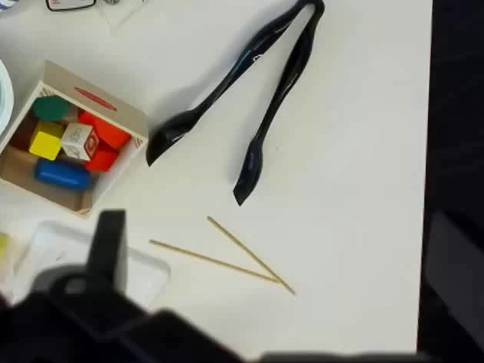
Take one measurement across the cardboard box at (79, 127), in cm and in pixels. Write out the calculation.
Real span: about 14.4 cm
Opposite edges: (40, 196), (102, 88)
Apparent span = sqrt((102 - 40)^2 + (196 - 88)^2) = 125 px
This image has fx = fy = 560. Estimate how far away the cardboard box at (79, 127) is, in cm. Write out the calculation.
Distance = focal length * real span / apparent span = 560 * 14.4 / 125 = 64.5 cm
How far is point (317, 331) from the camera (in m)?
0.954
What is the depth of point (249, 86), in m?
0.677
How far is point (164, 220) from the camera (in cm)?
77.7
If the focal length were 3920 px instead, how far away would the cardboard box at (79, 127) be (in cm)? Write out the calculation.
Distance = focal length * real span / apparent span = 3920 * 14.4 / 125 = 451.6 cm
